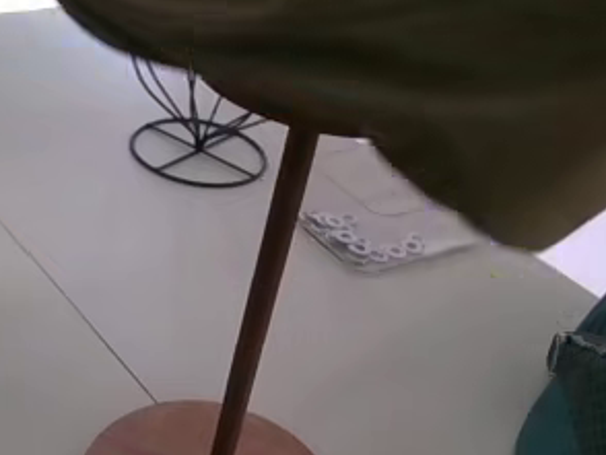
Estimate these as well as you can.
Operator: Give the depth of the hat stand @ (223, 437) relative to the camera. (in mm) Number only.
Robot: 380
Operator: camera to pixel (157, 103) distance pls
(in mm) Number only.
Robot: 805
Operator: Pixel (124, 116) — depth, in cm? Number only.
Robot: 77.0
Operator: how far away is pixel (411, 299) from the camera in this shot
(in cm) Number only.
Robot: 62.1
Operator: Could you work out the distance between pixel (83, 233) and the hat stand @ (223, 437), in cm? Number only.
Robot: 26.4
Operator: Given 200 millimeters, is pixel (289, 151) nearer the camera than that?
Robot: Nope.
